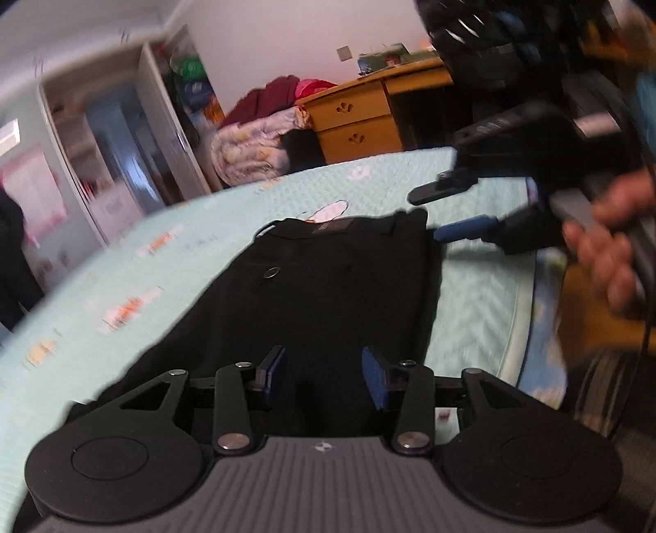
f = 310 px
How much distance separates the camera from the surface at x=417, y=59, in centimeters? Reply in plain English. Estimated at 110.5 centimeters.
I want to know how far the surface at x=417, y=59 is from the surface at x=144, y=325. (in centimeters) Reply in plain English. Estimated: 148.0 centimeters.
How much farther into the scene does the surface at x=148, y=113 lie than the surface at x=166, y=55, in centimeters? Reply in plain English. It's 31.0 centimeters farther away.
For this image, determine the depth of the surface at x=499, y=127. (in centimeters) Reply in plain English. That's 15.2 centimeters.
